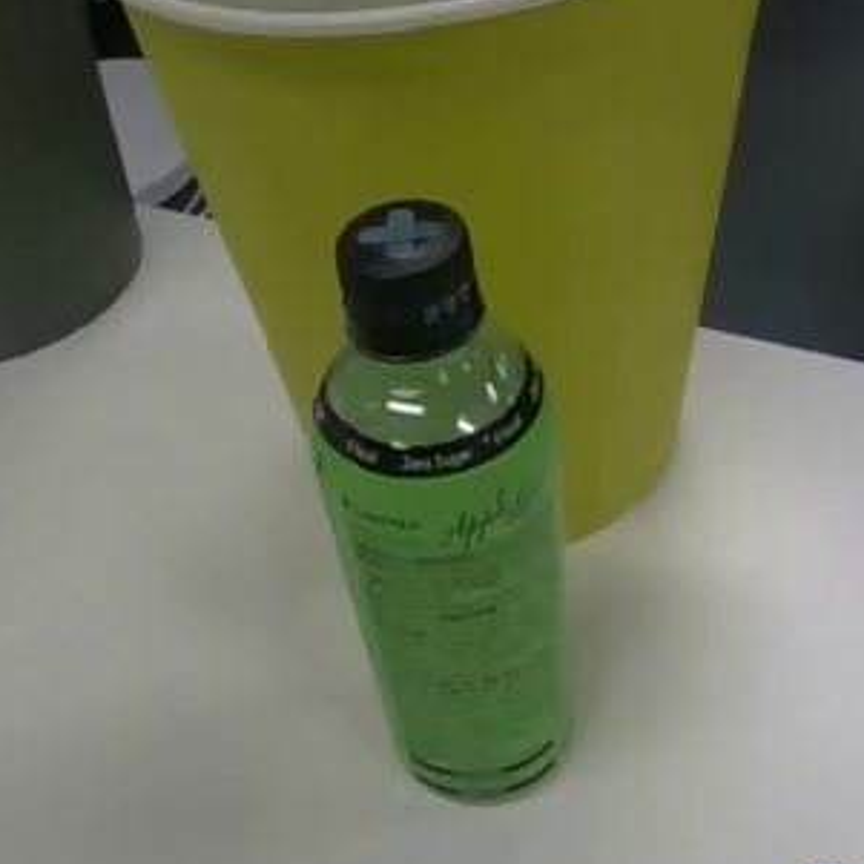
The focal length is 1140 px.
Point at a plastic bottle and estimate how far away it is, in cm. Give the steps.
Position in the image: (449, 584)
Opposite edges: (332, 522), (557, 477)
Apparent size = sqrt((557 - 332)^2 + (522 - 477)^2) = 229 px
True size ≈ 5.7 cm
Depth = focal length * true size / apparent size = 1140 * 5.7 / 229 = 28.4 cm
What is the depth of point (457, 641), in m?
0.31
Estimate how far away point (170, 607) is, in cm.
46.0
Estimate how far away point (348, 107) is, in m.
0.28
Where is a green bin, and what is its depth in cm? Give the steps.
Position in the image: (288, 153)
Opposite edges: (134, 24), (728, 157)
Apparent size = sqrt((728 - 134)^2 + (157 - 24)^2) = 609 px
True size ≈ 17.9 cm
Depth = focal length * true size / apparent size = 1140 * 17.9 / 609 = 33.5 cm
